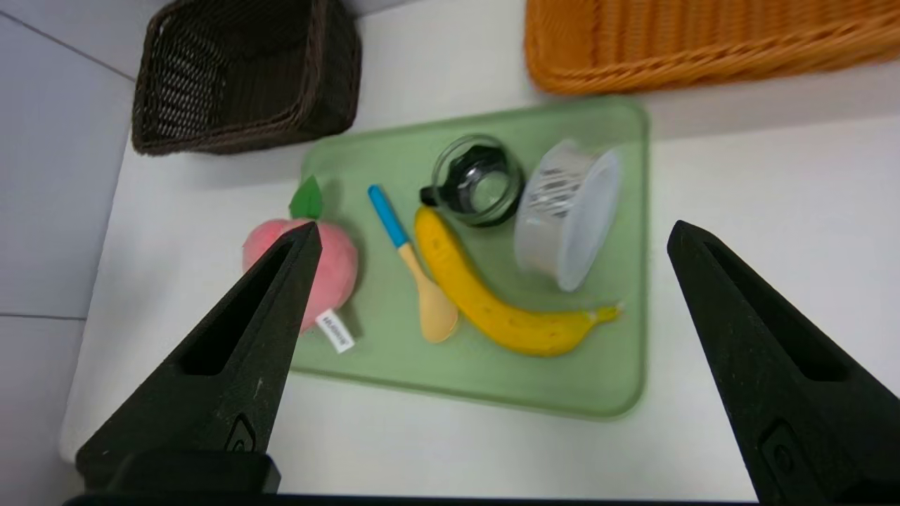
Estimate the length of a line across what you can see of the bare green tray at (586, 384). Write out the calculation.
True size ≈ 27.1 cm
Opposite edges: (467, 397), (475, 117)
Size in the image = sqrt((475 - 467)^2 + (397 - 117)^2) = 280 px
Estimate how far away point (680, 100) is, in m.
0.38
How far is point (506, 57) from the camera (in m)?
0.46
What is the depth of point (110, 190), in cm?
73.4
